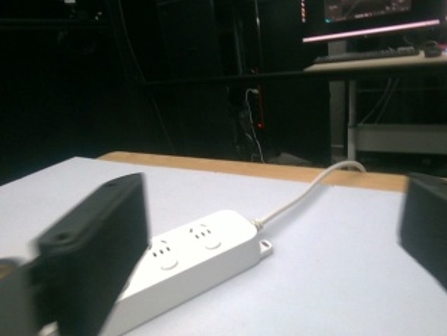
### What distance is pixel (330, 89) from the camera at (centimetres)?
187.6 centimetres

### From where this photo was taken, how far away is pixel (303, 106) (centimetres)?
198.2 centimetres

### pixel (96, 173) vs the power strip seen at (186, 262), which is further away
pixel (96, 173)

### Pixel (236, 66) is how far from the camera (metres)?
2.068 metres

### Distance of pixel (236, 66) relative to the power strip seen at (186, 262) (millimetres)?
1966 millimetres

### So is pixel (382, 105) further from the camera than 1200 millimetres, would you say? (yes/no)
yes

